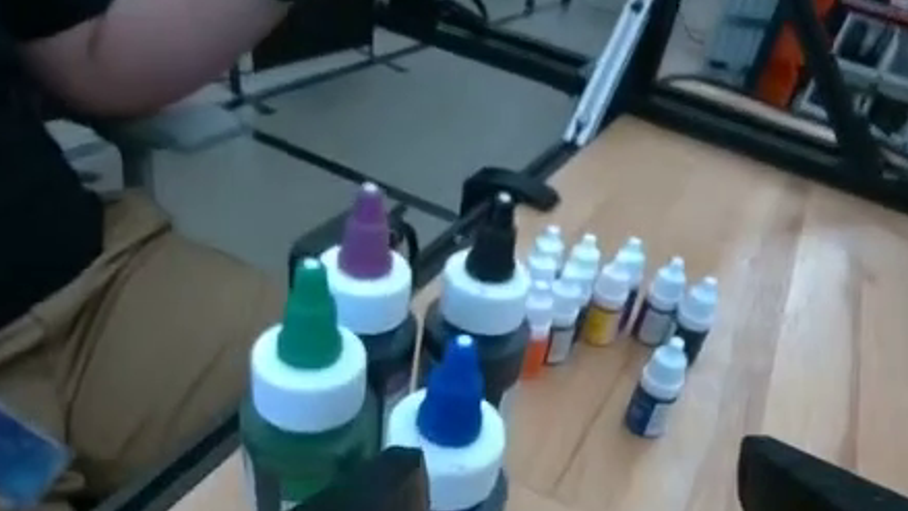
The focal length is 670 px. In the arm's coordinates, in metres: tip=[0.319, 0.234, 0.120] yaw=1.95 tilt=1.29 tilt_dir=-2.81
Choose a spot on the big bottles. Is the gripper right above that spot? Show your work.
Big bottles: at (385, 375)
Spot straight below the gripper: below the image
Error right in the image ≈ -0.043 m
Error up in the image ≈ 0.078 m
Image right, in the arm's axes = (cos(yaw), sin(yaw)) = (cos(1.95), sin(1.95)) = (-0.370, 0.929)
Image up, in the arm's axes = (-sin(yaw), cos(yaw)) = (-0.929, -0.370)
Move = error right × image right + error up × image up = -0.043 × (-0.370, 0.929) + 0.078 × (-0.929, -0.370) = (-0.057, -0.069) m
New position = tip + move = (0.319, 0.234) + (-0.057, -0.069) = (0.262, 0.165) m
Length of the move = √((-0.057)² + (-0.069)²) = 0.089 m
Lined up (within 0.02 m)? 0.089 ≥ 0.02, so no
